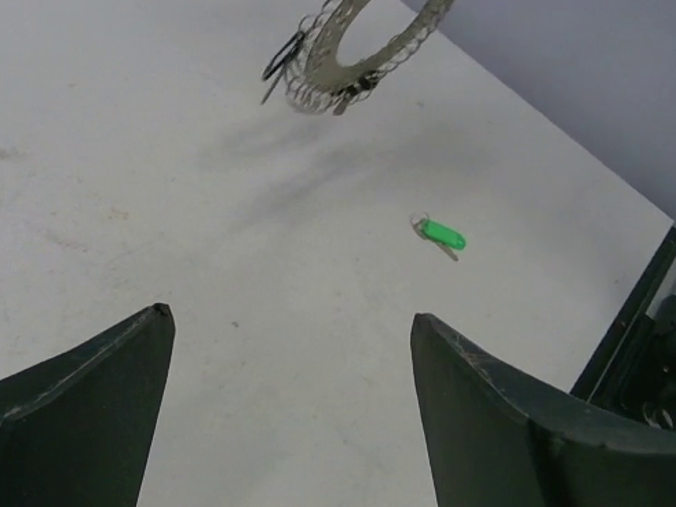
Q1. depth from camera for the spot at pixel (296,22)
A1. 67 cm

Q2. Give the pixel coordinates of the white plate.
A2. Can't see any white plate

